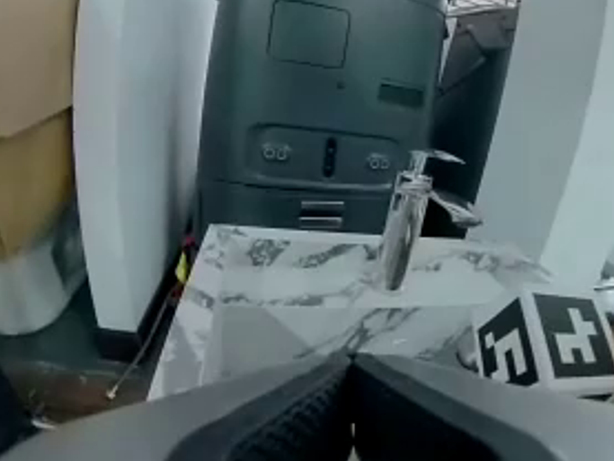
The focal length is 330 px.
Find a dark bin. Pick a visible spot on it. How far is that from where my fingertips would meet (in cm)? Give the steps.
Where the fingertips would meet: pixel (377, 350), depth: about 11.0 cm
Dark bin: pixel (320, 78), depth: about 66.3 cm
Forward = object depth - fingertip depth = 66.3 - 11.0 = 55.3 cm
Right of the fingertips: about -7.8 cm
Down from the fingertips: about -29.5 cm
Distance = sqrt(forward^2 + right^2 + down^2) = sqrt(55.3^2 + (-7.8)^2 + (-29.5)^2) = 63.2 cm
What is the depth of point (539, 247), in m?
0.554
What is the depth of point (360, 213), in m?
0.781
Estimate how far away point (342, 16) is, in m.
0.633
